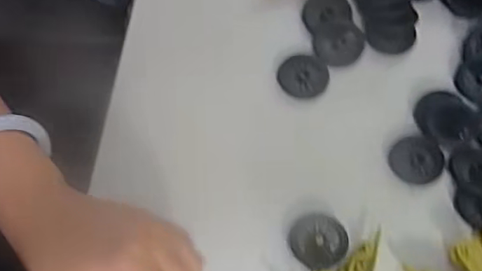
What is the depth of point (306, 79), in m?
0.420
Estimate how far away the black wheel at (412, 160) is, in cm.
39.6
